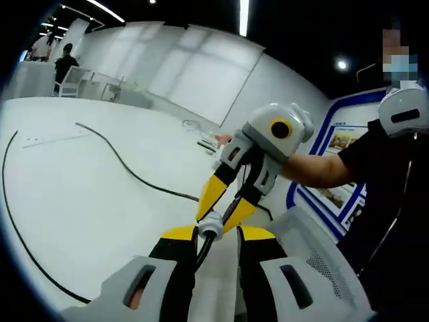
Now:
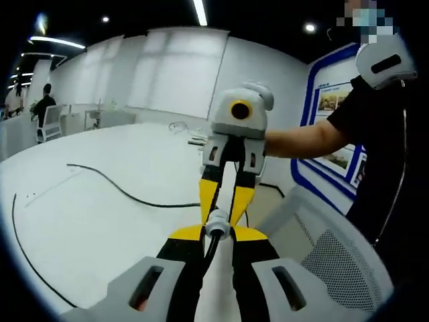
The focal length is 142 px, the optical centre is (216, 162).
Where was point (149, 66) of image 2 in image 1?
[180, 59]
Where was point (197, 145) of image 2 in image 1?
[205, 147]
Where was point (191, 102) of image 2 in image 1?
[209, 106]
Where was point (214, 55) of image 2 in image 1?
[243, 67]
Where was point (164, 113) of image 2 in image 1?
[181, 108]
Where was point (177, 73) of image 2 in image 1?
[204, 74]
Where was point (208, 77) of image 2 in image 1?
[232, 86]
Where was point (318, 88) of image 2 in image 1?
[334, 126]
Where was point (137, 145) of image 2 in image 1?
[148, 129]
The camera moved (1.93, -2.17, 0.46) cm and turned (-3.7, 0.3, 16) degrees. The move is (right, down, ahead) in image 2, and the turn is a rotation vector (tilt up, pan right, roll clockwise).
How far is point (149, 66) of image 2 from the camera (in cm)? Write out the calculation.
In image 1: (180, 59)
Lens distortion: too large to triangulate
Depth by eye ≈ 205.7 cm
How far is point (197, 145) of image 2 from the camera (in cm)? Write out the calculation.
In image 1: (205, 147)
Lens distortion: small
With the camera's turn undone = (205, 147) rotated by (3.7, -0.3, -16) degrees = (199, 142)
Shift in y = 142 − 145 = -3 px, too small to triangulate
Depth by eye ≈ 108.8 cm
